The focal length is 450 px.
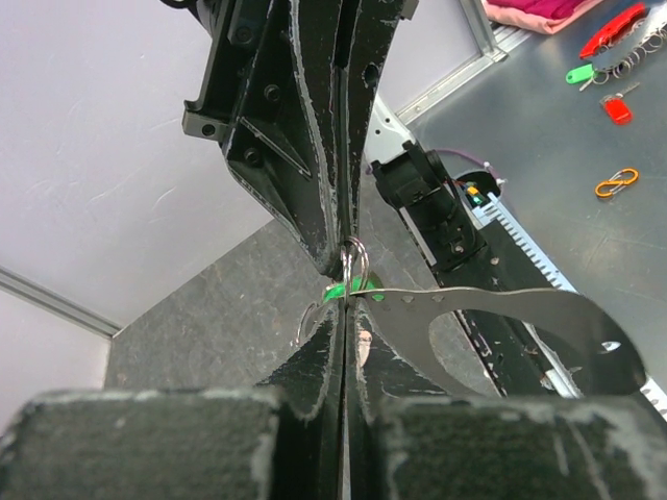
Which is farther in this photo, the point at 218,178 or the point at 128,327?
the point at 128,327

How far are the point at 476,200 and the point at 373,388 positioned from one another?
61.6 centimetres

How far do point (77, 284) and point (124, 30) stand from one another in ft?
1.795

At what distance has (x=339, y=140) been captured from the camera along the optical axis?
17.0 cm

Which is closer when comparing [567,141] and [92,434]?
[92,434]

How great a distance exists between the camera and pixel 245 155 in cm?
20.4

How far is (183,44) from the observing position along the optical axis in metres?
0.732

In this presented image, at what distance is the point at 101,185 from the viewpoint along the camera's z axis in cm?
85.5

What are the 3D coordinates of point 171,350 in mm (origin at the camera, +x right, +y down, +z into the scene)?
(-312, 194, 880)

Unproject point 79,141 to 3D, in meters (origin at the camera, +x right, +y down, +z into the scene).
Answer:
(-0.439, -0.189, 0.796)

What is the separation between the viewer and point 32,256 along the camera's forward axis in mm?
917

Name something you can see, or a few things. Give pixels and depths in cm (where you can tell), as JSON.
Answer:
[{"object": "strap", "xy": [527, 306]}, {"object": "thin silver ring", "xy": [353, 259]}, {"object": "orange carabiner", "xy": [614, 183], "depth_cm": 53.7}]

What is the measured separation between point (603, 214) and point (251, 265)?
0.609 m

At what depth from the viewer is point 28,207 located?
0.850 metres

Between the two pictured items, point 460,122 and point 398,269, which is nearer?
point 398,269

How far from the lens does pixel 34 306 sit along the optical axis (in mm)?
954

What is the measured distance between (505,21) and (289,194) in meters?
0.842

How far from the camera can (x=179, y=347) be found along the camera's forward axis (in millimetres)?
868
